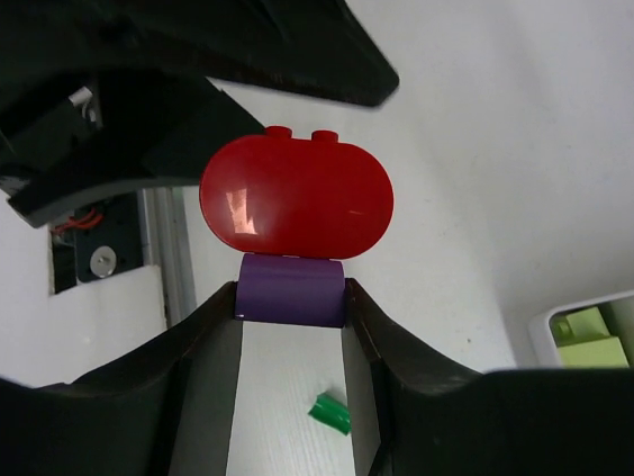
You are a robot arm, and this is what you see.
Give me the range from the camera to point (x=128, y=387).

about 6.4 centimetres

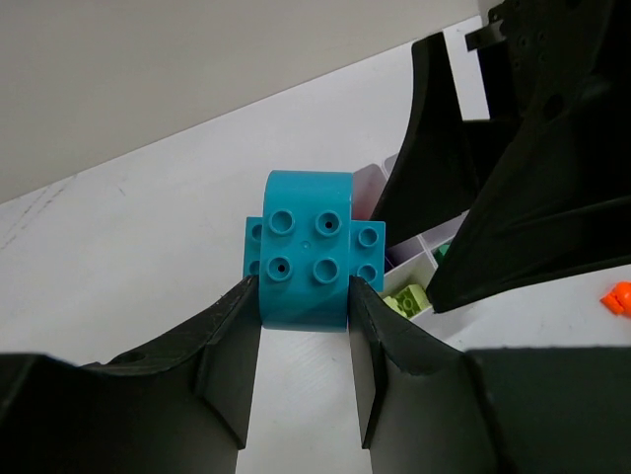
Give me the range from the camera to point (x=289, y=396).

about 41.1 centimetres

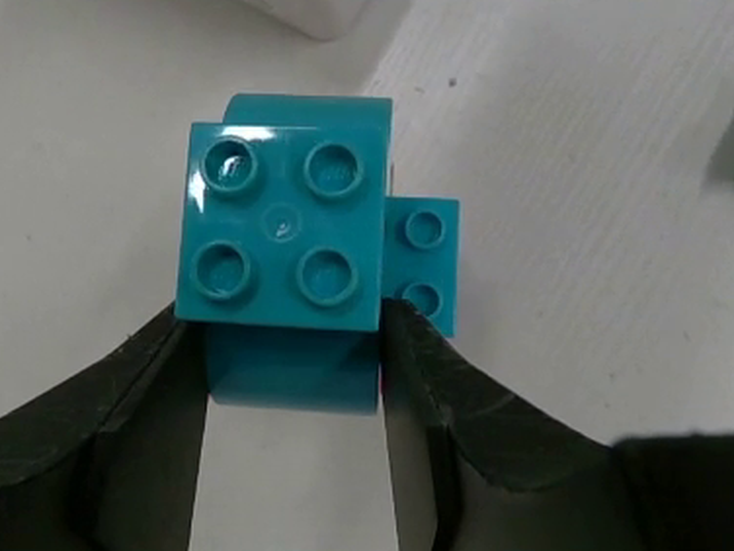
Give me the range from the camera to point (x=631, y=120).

about 24.8 centimetres

